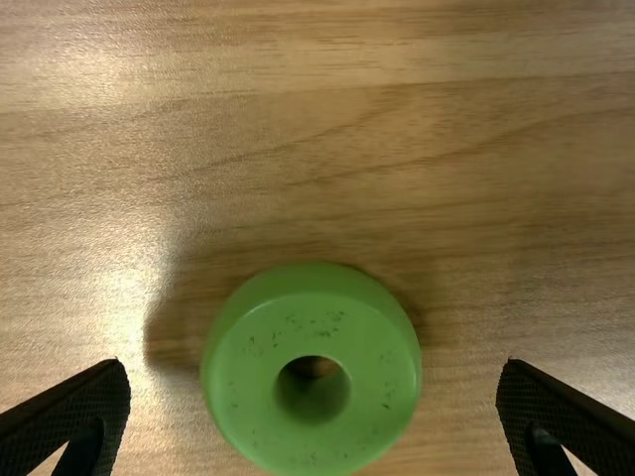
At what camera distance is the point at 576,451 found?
0.067 m

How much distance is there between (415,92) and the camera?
0.092 m

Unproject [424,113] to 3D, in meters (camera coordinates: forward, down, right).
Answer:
(0.093, -0.031, 0.027)

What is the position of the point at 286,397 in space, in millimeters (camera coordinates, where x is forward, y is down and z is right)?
(91, 37, -6)

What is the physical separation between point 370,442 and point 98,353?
0.075 meters

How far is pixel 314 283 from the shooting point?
0.085 m

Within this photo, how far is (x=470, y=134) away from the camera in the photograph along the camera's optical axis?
9.4cm

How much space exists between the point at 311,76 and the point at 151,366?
0.086 m

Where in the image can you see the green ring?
[249, 388]

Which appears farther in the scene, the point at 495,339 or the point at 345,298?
the point at 495,339

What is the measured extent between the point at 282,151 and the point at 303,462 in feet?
0.242

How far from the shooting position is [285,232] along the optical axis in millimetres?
98

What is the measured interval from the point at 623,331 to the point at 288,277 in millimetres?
95

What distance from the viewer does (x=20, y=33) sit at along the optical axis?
0.087 metres

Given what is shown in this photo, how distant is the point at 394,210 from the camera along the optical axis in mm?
98

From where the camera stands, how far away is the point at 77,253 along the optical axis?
98mm
